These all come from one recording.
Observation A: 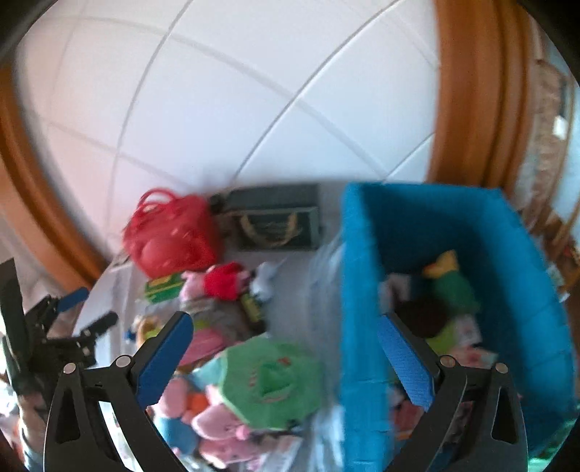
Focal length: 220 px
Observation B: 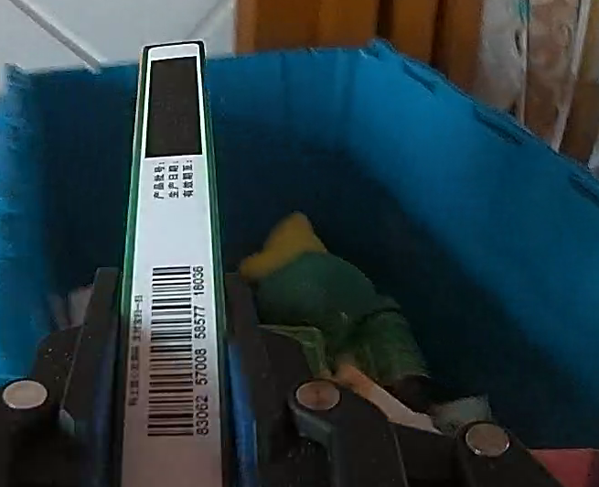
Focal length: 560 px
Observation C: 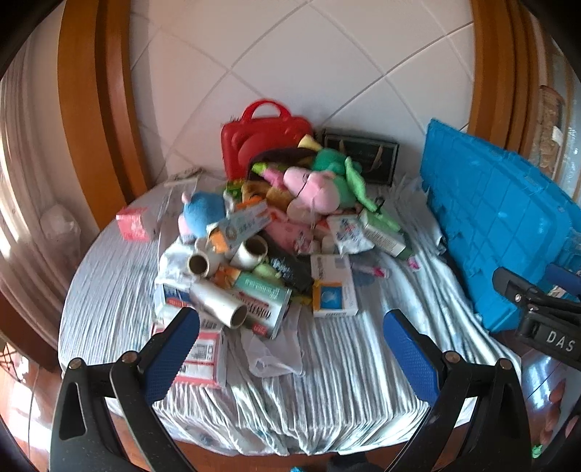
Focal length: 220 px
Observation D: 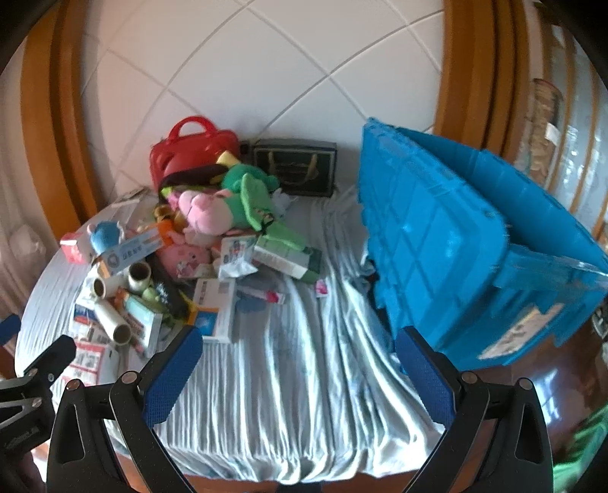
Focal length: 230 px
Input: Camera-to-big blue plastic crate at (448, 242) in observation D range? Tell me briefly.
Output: 165 mm or so.
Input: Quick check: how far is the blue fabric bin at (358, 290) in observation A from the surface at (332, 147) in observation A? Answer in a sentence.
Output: I get 493 mm.
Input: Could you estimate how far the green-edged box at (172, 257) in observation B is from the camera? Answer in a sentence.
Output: Its depth is about 113 mm.
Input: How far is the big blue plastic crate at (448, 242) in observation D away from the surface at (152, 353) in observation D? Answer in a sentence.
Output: It comes to 450 mm.
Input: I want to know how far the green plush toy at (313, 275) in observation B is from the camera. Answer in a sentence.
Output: It's roughly 553 mm from the lens.
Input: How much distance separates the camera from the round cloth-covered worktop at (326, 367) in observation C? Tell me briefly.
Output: 319 mm, roughly.
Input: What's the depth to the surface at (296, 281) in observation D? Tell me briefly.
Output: Roughly 489 mm from the viewpoint.
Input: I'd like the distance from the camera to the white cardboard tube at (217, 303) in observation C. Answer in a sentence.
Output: The camera is 338 mm from the white cardboard tube at (217, 303) in observation C.
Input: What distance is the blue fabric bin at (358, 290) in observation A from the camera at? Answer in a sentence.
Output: I'd say 285 mm.
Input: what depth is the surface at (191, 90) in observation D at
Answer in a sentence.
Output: It's roughly 611 mm from the lens.
